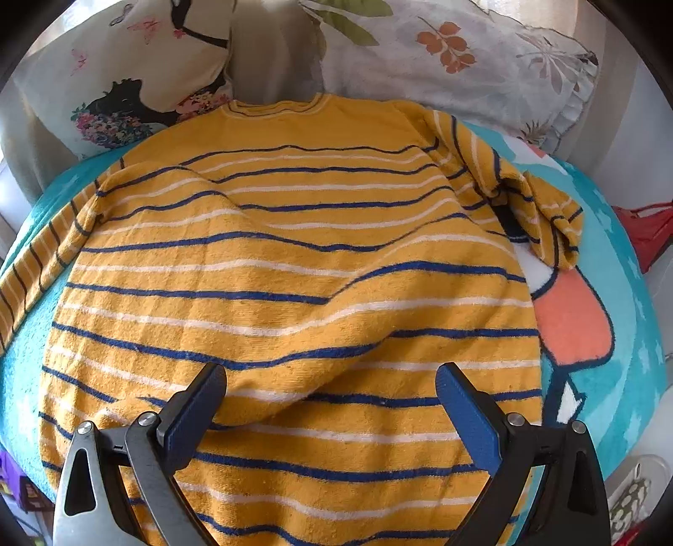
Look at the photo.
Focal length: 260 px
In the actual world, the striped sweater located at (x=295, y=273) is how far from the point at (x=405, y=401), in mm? 96 mm
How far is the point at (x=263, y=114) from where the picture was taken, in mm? 262 mm
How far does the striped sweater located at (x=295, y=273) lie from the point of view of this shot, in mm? 153 mm
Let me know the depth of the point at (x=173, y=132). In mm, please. 248 mm
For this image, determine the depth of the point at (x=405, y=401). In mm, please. 124 mm
